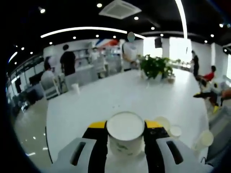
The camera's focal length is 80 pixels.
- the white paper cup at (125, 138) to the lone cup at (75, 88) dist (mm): 731
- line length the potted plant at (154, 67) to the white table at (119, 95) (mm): 433
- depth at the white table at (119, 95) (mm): 590
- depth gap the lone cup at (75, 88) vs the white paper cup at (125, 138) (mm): 565
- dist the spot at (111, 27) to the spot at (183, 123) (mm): 4720
